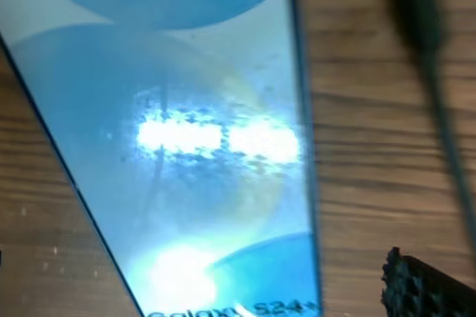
Figure out the distance from the fingertips to the phone. -> Roughly 5.8 centimeters
